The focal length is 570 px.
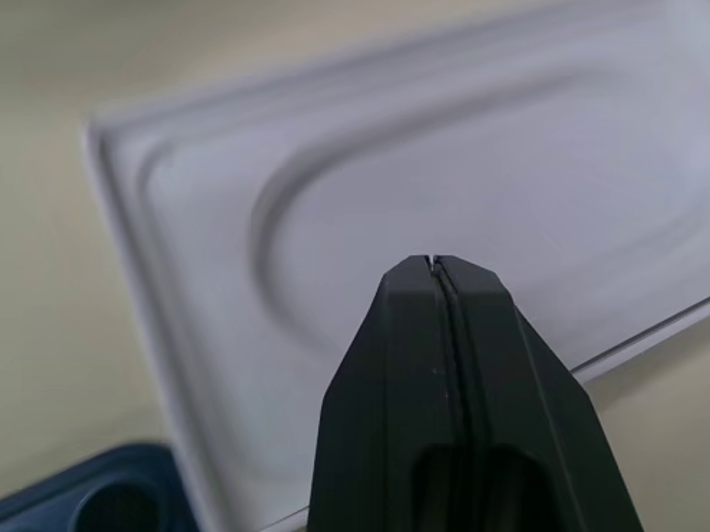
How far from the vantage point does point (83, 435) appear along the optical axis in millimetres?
109

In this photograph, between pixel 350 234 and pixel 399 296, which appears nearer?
pixel 399 296

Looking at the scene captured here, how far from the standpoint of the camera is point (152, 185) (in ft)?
0.43

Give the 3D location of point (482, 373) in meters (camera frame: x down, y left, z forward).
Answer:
(0.012, -0.015, 0.065)

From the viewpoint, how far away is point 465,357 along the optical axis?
0.07m

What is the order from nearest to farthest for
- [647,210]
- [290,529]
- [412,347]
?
[412,347], [290,529], [647,210]

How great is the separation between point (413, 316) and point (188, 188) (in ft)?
0.26

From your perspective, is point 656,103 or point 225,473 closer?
point 225,473

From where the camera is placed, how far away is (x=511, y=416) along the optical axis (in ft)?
0.20

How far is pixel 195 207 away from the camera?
131 millimetres

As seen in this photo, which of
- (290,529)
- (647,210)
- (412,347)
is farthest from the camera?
(647,210)

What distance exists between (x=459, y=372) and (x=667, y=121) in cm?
13.2

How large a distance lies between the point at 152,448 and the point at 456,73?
11.9cm

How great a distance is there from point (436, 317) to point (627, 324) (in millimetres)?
75

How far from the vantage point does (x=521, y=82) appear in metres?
0.16

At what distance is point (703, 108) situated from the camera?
6.28 inches

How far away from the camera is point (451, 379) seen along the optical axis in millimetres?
66

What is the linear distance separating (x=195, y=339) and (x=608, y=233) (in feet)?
0.33

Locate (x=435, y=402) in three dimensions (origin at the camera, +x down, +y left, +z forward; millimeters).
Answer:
(15, -9, 62)

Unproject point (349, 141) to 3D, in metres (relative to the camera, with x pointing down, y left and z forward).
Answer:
(-0.032, 0.001, 0.144)

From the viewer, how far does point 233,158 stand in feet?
0.45

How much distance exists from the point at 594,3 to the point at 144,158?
0.14 m

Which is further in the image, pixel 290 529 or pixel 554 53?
pixel 554 53
